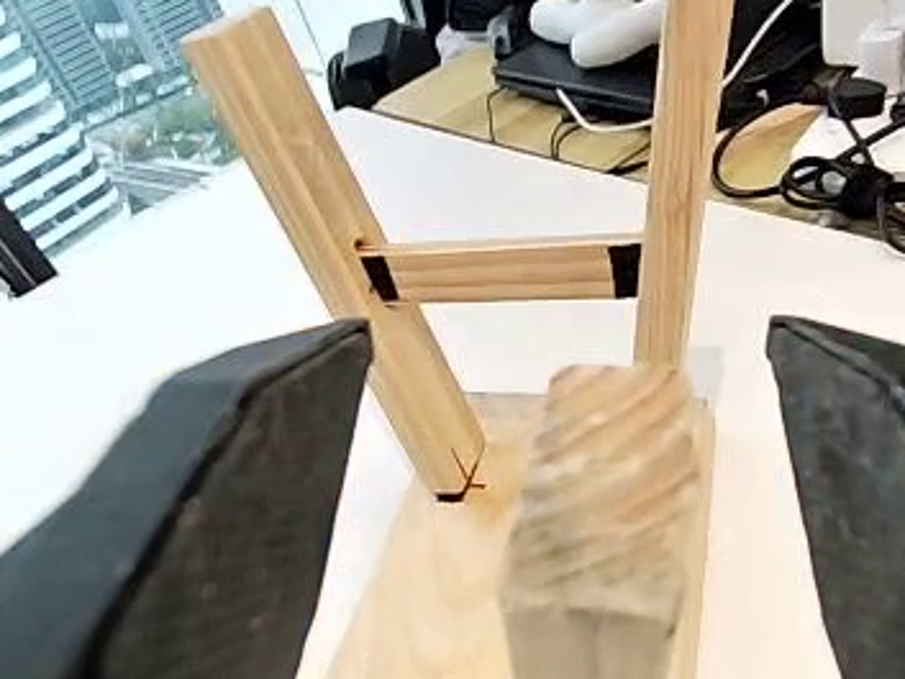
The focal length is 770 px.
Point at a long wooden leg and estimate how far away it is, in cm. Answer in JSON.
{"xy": [280, 147], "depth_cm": 27.7}
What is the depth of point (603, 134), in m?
0.67
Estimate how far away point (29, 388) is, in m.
0.54
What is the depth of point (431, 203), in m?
0.63
